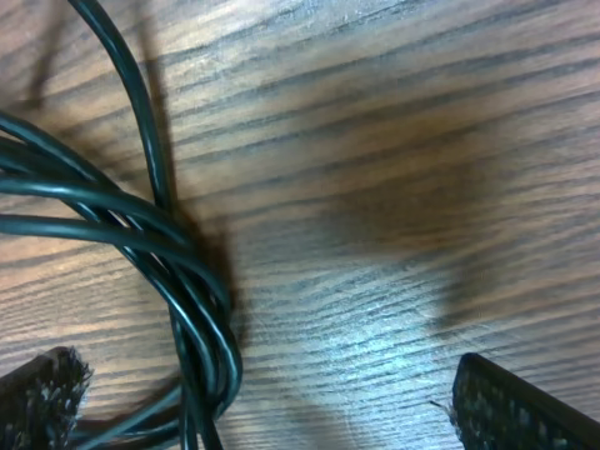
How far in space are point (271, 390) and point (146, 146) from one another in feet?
0.269

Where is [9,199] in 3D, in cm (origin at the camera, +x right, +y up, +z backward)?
(-8.9, 0.8, -11.7)

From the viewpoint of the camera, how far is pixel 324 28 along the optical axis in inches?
3.61

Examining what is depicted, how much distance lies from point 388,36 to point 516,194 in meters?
0.047

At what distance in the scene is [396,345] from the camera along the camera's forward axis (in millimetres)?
115

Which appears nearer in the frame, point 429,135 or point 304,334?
point 429,135

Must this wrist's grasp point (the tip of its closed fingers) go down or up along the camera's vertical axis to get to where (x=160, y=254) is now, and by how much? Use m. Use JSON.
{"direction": "up", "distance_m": 0.027}

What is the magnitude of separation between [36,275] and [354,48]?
11.7 centimetres

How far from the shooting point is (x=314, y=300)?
4.50 inches

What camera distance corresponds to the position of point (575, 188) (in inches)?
3.76

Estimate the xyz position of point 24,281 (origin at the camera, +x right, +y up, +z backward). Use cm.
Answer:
(-9.0, -1.9, -12.7)

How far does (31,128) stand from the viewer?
9.9 centimetres

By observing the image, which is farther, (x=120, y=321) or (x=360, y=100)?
(x=120, y=321)

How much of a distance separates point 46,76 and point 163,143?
36mm

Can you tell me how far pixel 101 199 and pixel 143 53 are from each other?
38mm

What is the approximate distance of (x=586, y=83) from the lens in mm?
89

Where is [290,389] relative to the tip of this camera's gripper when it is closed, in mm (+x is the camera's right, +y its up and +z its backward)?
(3, -16, -30)

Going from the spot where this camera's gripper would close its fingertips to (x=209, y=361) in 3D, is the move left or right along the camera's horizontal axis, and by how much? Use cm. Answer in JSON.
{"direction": "left", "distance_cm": 1.9}

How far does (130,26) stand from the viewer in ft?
0.317

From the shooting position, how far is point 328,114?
0.098 m

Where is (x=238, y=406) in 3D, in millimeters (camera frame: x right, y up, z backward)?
(-20, -59, -131)

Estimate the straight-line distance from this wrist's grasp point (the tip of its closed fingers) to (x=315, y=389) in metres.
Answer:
0.035

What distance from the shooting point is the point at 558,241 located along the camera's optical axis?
3.94 inches

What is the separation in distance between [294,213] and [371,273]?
0.026 meters
